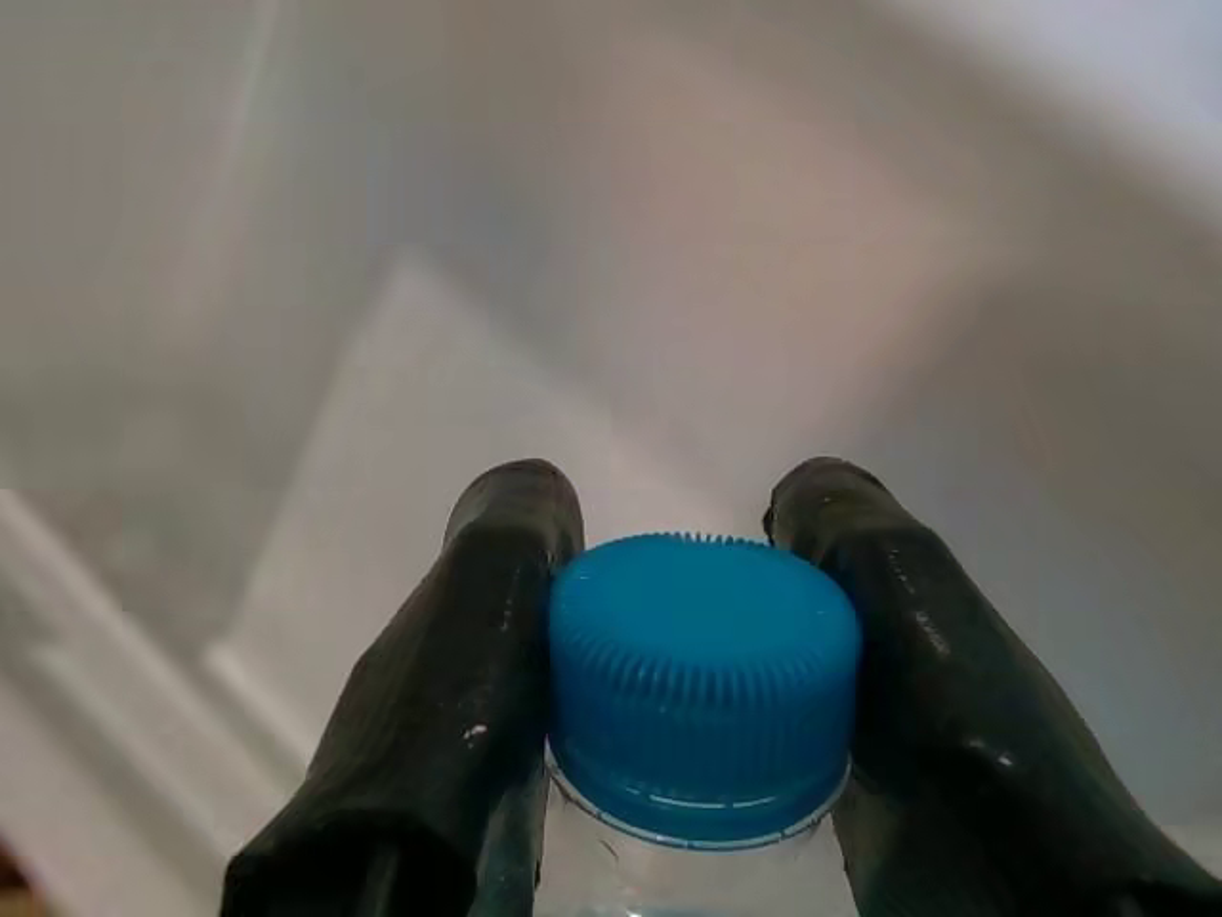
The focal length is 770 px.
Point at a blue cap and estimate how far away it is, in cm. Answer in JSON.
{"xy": [707, 654], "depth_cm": 6.3}
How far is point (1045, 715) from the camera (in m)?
0.058
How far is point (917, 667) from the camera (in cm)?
6.0
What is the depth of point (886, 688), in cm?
6.2
